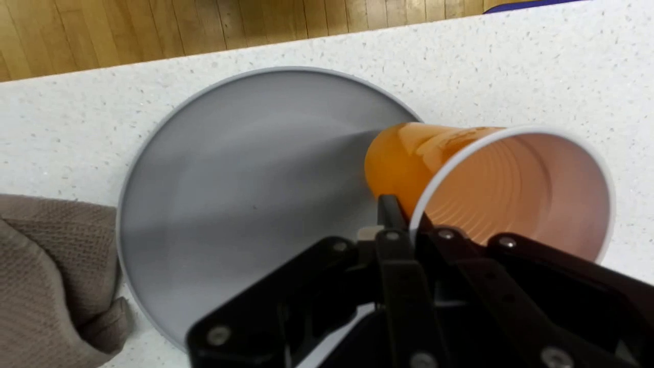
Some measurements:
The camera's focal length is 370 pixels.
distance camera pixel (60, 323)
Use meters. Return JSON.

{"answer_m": 0.256}

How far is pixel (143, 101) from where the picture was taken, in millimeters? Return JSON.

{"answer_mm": 257}

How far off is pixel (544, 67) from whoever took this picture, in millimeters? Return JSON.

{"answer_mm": 284}

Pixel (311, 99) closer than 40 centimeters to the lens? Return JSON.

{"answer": true}

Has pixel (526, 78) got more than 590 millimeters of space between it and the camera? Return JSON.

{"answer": false}

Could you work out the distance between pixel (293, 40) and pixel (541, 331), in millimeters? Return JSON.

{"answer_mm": 1037}

